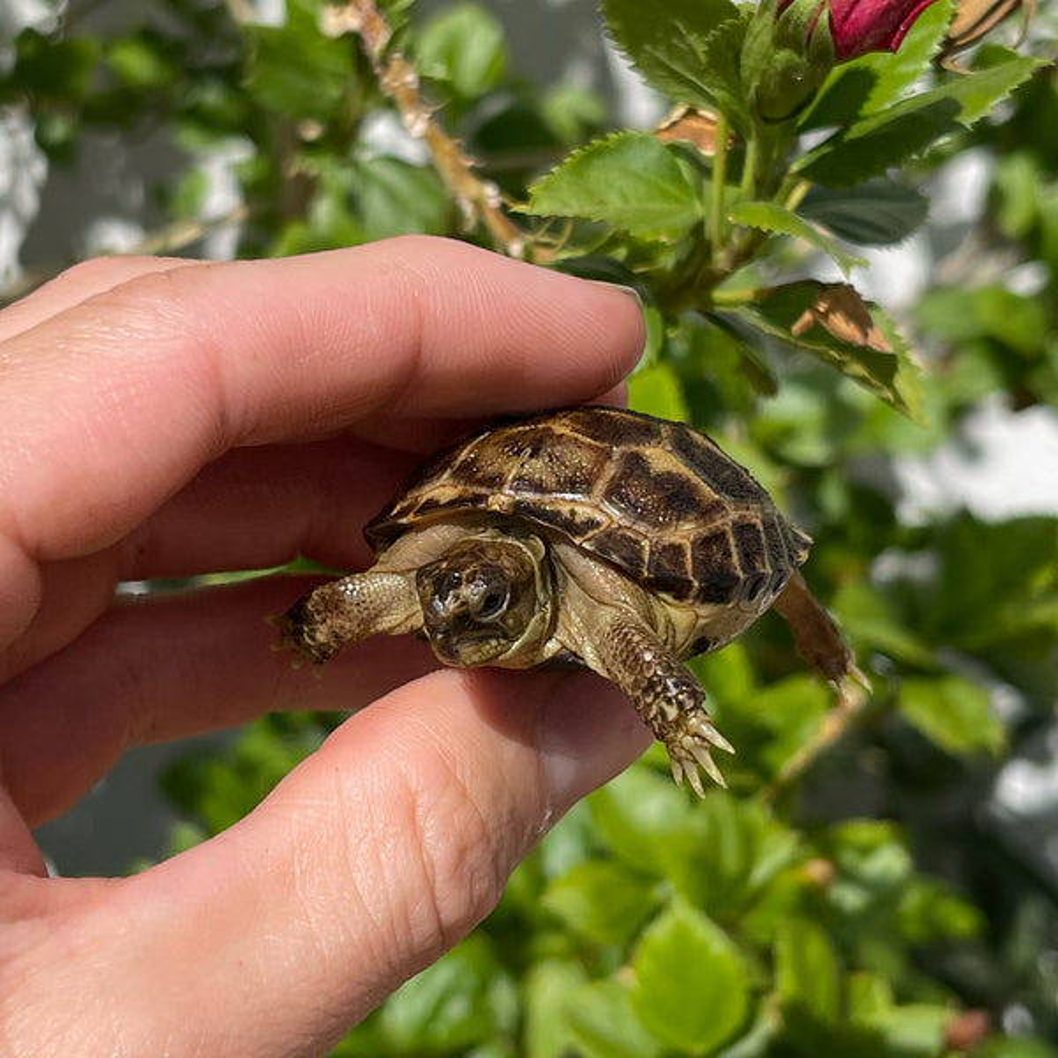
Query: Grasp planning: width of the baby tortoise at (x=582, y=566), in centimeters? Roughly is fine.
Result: 4
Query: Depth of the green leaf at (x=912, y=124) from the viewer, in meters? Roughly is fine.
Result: 0.17
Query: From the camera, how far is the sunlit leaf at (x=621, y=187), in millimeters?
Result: 176
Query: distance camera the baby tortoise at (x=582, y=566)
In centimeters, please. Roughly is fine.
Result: 19
